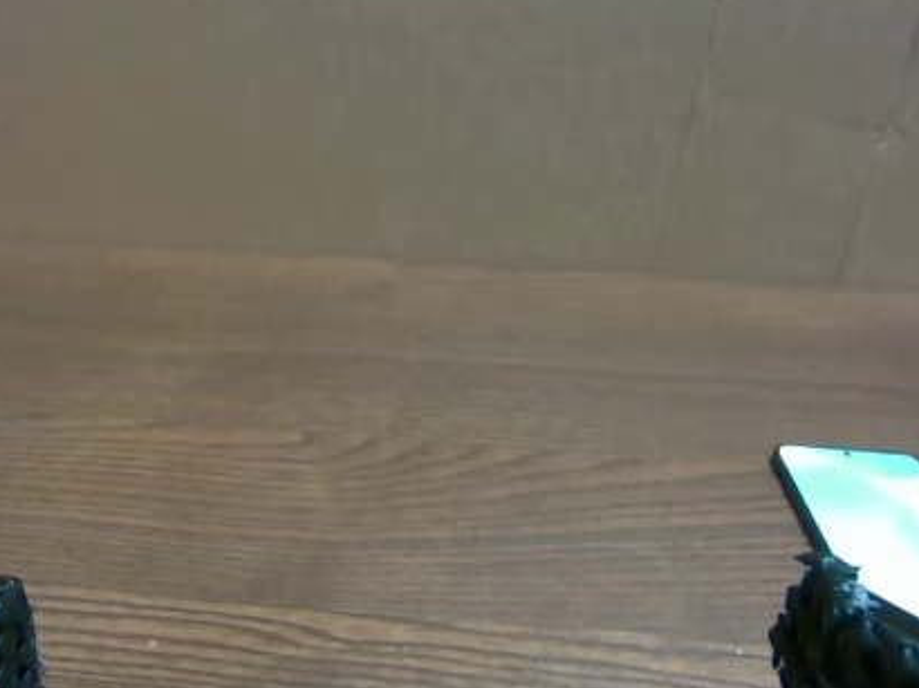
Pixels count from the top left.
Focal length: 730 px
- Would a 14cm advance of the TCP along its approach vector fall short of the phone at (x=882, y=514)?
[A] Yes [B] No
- A
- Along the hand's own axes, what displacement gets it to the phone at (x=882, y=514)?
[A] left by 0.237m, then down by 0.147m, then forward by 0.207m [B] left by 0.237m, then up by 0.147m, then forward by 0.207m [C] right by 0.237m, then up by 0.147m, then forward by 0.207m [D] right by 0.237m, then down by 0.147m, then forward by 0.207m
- D
